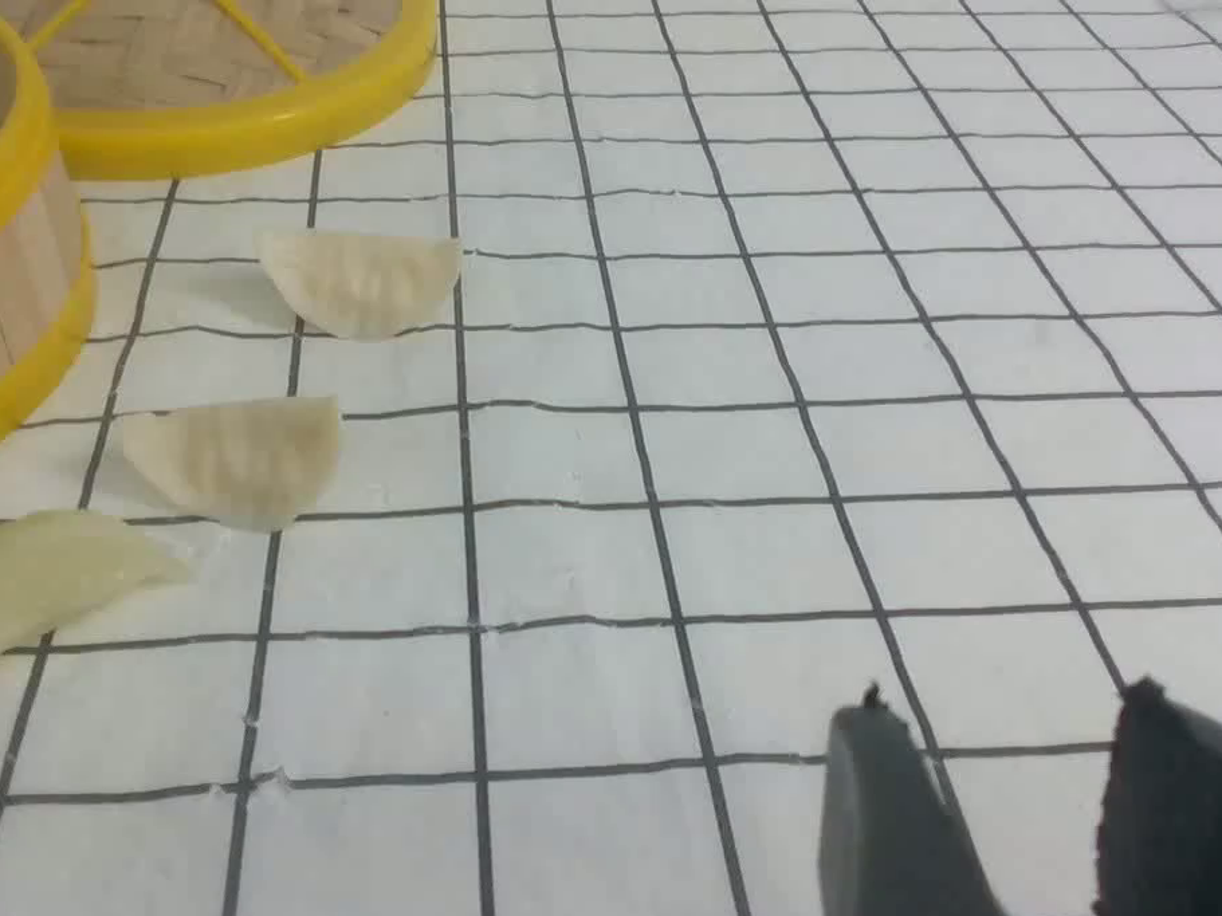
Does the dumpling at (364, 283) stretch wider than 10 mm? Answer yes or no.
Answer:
yes
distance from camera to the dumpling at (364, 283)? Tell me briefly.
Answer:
Along the camera's viewing axis, the dumpling at (364, 283) is 363 mm out.
